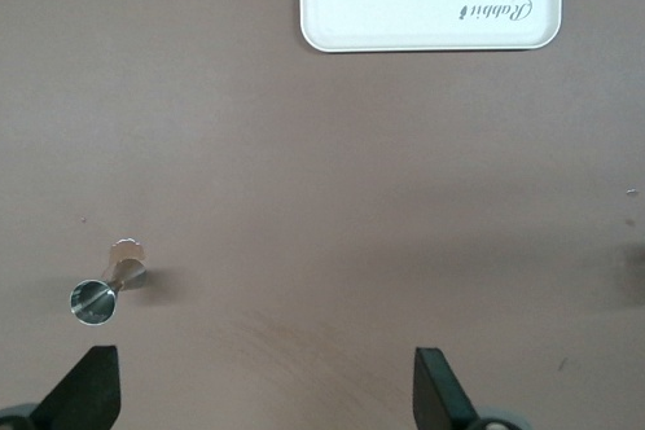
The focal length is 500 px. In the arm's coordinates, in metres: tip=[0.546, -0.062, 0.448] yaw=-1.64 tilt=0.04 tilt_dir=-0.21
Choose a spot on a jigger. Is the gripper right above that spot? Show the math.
Jigger: pixel (93, 298)
Spot straight below the gripper: (288, 220)
Error right in the picture ≈ -0.201 m
Error up in the picture ≈ -0.065 m
Picture right, in the arm's axes = (cos(yaw), sin(yaw)) = (cos(-1.64), sin(-1.64)) = (-0.069, -0.998)
Picture up, in the arm's axes = (-sin(yaw), cos(yaw)) = (0.998, -0.069)
Move = error right × picture right + error up × picture up = -0.201 × (-0.069, -0.998) + (-0.065) × (0.998, -0.069) = (-0.051, 0.205) m
New position = tip + move = (0.546, -0.062) + (-0.051, 0.205) = (0.495, 0.143) m
Length of the move = √((-0.051)² + 0.205²) = 0.211 m
Lined up (within 0.02 m)? 0.211 ≥ 0.02, so no
